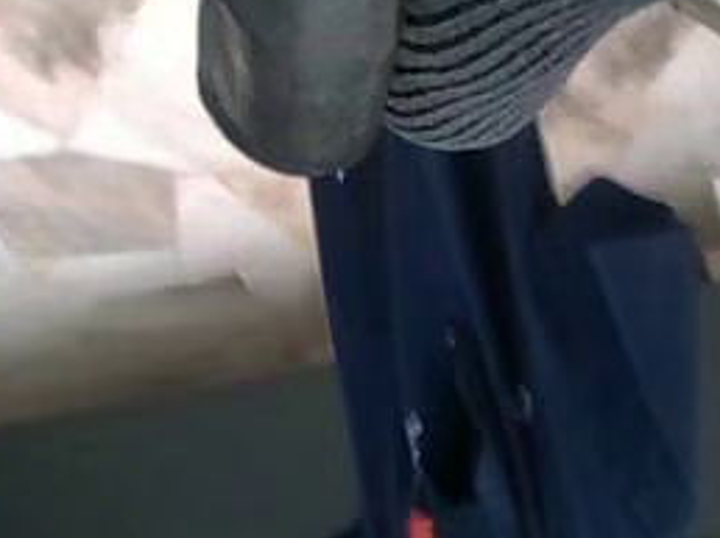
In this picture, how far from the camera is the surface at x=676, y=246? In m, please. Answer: 0.643 m
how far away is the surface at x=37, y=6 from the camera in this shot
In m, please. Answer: 1.140 m
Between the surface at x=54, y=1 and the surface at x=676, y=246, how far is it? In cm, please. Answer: 75.2 cm
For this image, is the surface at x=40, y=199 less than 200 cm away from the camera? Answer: yes
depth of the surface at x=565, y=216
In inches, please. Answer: 26.9 in
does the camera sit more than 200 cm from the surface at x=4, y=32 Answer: no
